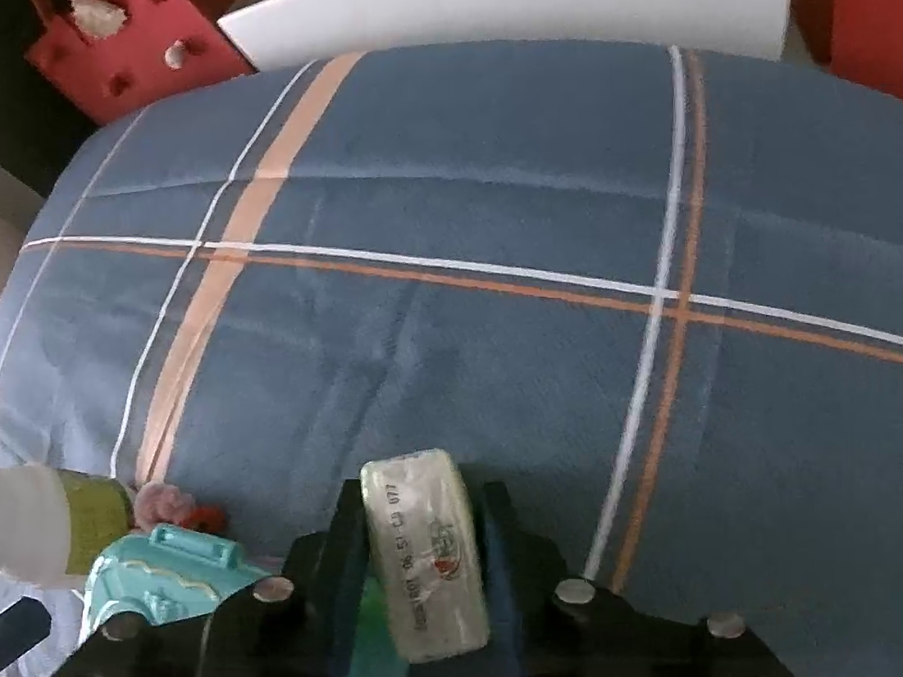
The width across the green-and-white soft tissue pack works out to 2.3 centimeters.
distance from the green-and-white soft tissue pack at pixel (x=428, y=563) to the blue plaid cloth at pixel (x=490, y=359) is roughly 9.0 centimeters
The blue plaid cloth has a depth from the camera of 17.8 centimeters.
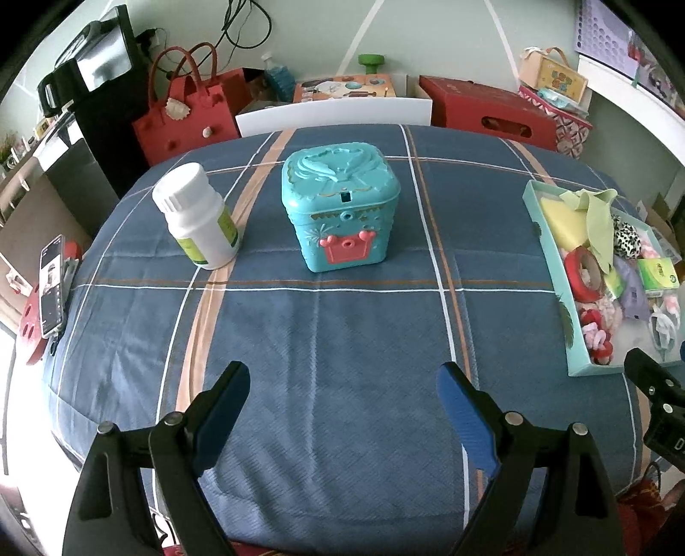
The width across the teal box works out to 7.6 centimeters.
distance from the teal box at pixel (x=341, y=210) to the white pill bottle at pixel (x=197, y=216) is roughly 12.5 centimeters
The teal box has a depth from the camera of 16.6 centimeters.
